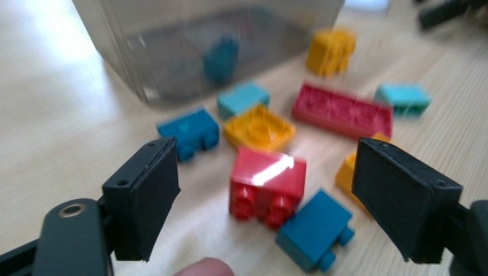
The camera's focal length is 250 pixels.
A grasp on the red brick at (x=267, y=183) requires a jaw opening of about 3.2 centimeters.
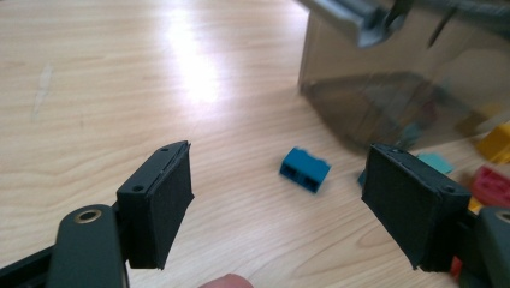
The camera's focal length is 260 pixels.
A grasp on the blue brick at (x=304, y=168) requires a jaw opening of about 3.1 centimeters.
